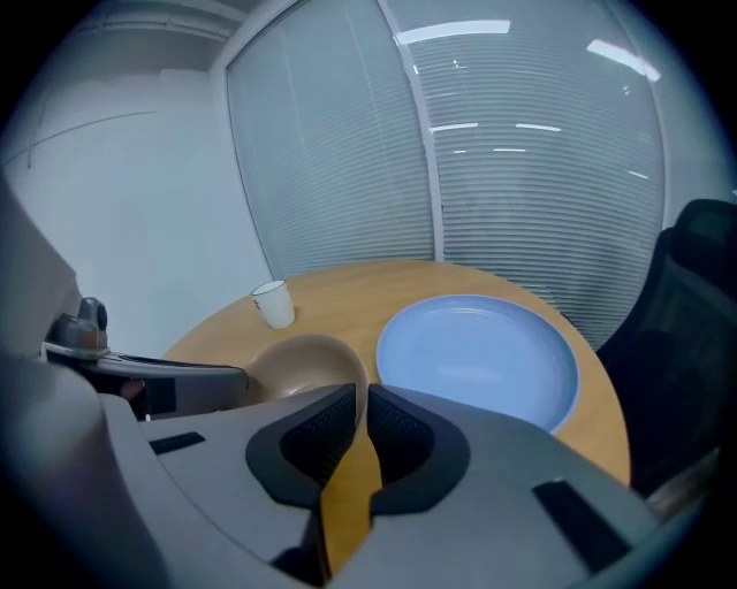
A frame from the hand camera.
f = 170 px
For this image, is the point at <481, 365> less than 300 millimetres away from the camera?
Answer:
yes
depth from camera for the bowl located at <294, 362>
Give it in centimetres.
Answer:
14.7 centimetres
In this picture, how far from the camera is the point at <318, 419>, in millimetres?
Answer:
65 millimetres
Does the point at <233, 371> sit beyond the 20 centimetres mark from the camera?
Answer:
no
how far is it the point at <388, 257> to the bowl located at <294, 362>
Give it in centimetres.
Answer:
65.1 centimetres
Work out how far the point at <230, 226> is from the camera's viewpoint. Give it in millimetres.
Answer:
788 millimetres
